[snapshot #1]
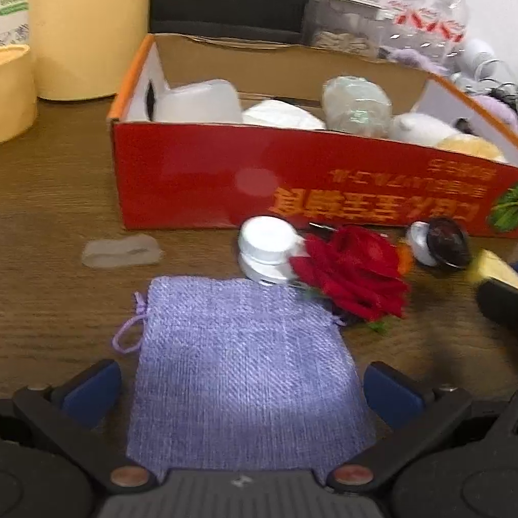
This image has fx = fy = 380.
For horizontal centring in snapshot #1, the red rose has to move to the left.
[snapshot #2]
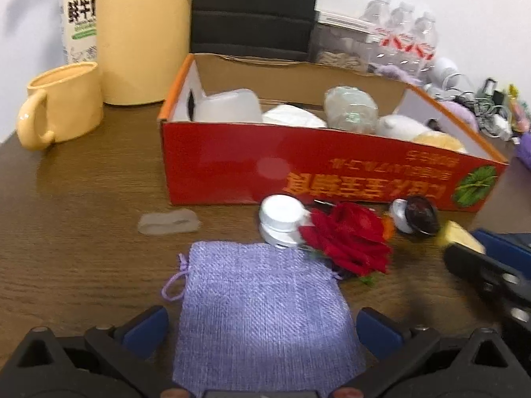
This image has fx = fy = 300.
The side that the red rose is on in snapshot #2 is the right.
